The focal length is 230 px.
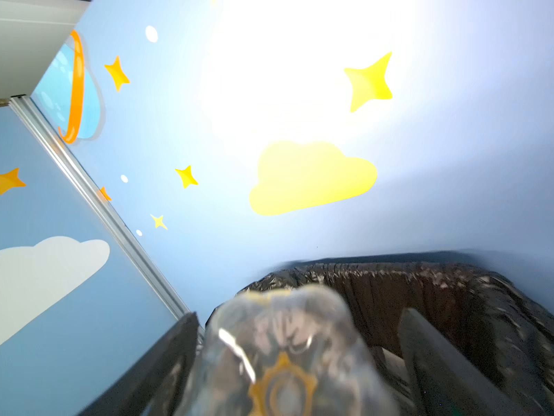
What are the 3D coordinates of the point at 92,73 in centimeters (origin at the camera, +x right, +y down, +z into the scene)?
(-34.2, -23.6, 44.1)

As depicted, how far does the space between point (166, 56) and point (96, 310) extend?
0.61 meters

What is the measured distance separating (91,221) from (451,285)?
809mm

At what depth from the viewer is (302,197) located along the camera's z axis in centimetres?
42.6

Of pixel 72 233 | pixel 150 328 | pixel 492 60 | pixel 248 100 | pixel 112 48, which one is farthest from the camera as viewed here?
pixel 150 328

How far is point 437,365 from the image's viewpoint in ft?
0.23

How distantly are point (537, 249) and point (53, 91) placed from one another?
3.017 feet

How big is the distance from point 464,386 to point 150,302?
84.9cm

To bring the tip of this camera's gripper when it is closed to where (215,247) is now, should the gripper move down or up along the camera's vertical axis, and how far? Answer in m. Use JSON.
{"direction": "down", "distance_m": 0.046}

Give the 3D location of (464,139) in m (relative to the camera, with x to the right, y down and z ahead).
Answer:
(0.244, -0.084, 0.284)

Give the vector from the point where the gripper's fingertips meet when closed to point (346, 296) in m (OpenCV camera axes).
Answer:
(0.123, 0.106, 0.334)

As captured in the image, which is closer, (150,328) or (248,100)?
(248,100)

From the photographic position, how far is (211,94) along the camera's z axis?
37.6 centimetres

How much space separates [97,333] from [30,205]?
1.079 ft

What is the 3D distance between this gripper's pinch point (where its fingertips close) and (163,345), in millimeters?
45

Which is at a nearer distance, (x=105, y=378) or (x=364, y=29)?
(x=364, y=29)

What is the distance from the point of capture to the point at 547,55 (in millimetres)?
215

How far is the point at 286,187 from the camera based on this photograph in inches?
16.76

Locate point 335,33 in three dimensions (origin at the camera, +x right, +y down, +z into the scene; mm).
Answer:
(72, -201, 270)

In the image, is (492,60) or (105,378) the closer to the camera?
(492,60)

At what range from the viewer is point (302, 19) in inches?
10.79

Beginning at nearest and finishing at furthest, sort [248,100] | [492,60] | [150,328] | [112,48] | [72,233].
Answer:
1. [492,60]
2. [248,100]
3. [112,48]
4. [72,233]
5. [150,328]

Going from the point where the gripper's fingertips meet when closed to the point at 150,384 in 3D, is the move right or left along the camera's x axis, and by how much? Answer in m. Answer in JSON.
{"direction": "left", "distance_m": 0.043}

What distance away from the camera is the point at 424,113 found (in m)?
0.28

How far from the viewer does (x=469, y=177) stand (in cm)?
30.7

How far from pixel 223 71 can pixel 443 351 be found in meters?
0.39

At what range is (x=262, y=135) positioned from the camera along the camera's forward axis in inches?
15.14
